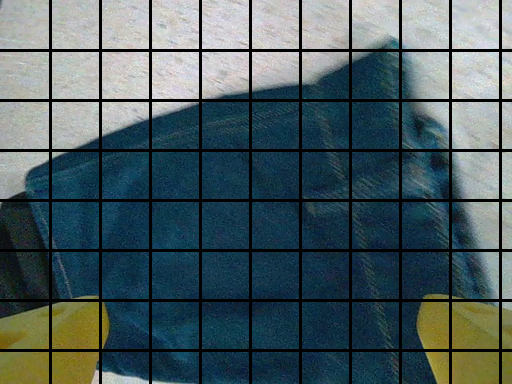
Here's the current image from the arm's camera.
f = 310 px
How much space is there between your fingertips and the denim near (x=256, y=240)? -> Around 122 mm.
